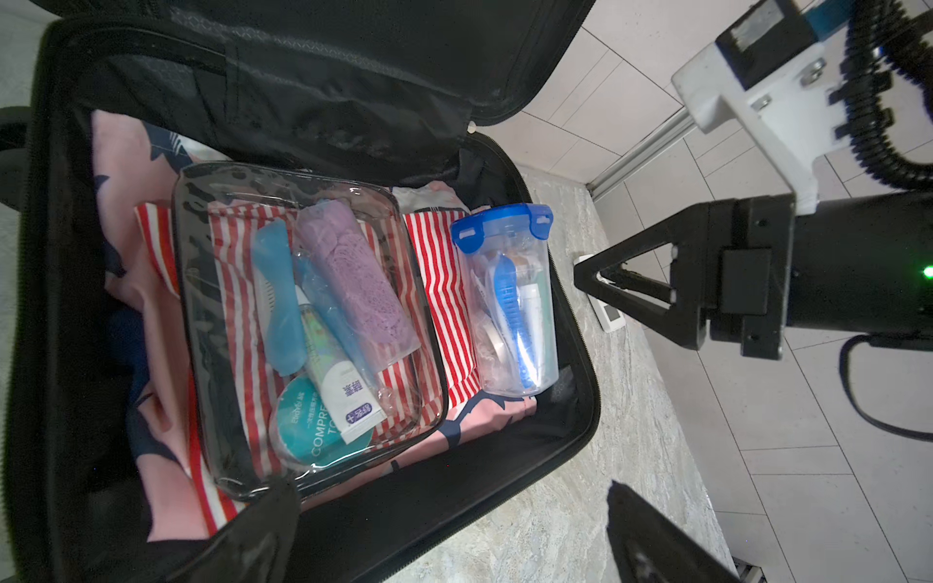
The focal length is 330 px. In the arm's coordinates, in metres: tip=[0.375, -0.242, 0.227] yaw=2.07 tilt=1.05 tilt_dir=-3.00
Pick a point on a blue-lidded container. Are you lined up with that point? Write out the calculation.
Blue-lidded container: at (500, 237)
Spot straight below the gripper: (322, 495)
Error right in the image ~ 0.107 m
Error up in the image ~ 0.191 m
Image right, in the arm's axes = (cos(yaw), sin(yaw)) = (cos(2.07), sin(2.07)) = (-0.479, 0.878)
Image up, in the arm's axes = (-sin(yaw), cos(yaw)) = (-0.878, -0.479)
Move = error right * image right + error up * image up = 0.107 * (-0.479, 0.878) + 0.191 * (-0.878, -0.479) = (-0.219, 0.002) m
Goal = tip + move = (0.375, -0.242) + (-0.219, 0.002) = (0.156, -0.240) m
Distance to move = sqrt((-0.219)**2 + 0.002**2) = 0.219 m
Lined up (within 0.02 m)? 0.219 >= 0.02, so no
